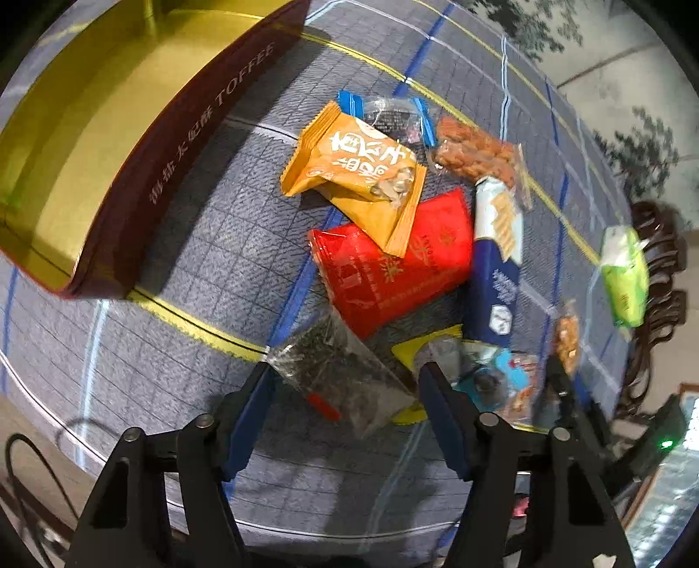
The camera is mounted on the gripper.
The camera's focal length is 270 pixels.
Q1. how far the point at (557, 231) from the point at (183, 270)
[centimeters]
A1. 31.3 centimeters

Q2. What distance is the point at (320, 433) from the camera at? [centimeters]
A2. 13.3 centimeters

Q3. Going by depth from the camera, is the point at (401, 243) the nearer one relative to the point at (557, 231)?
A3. Yes

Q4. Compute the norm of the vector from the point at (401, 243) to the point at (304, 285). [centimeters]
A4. 5.1 centimeters

